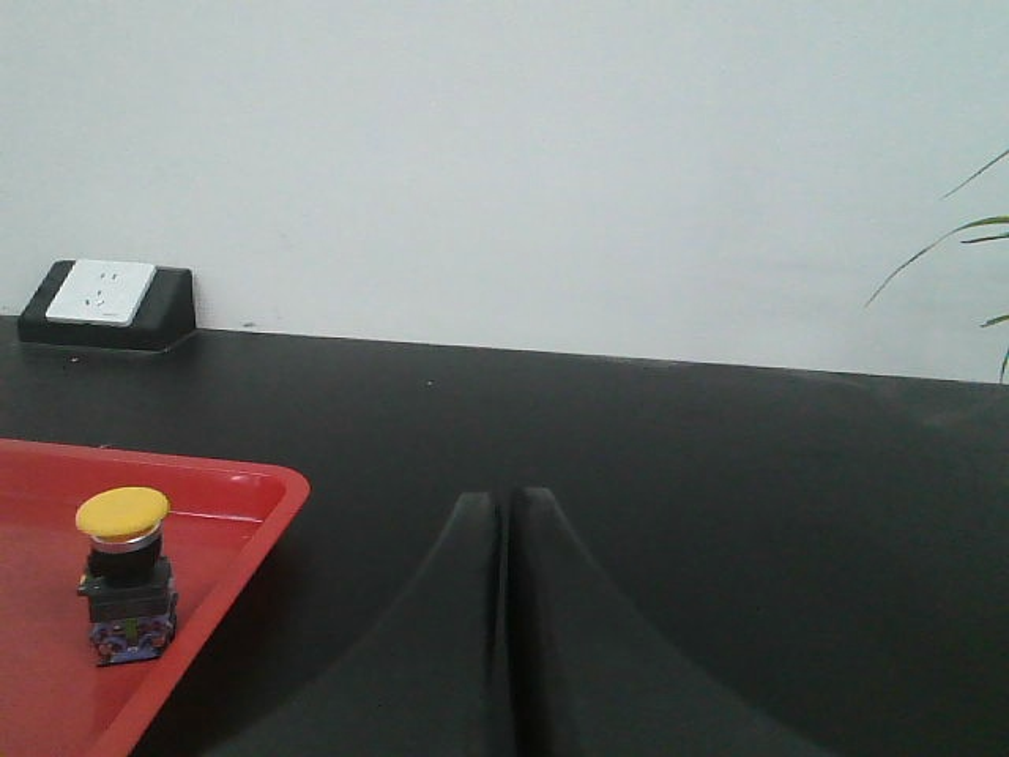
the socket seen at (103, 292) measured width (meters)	0.09
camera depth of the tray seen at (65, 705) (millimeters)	350
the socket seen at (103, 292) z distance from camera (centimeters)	83
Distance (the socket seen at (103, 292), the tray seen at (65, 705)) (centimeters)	57
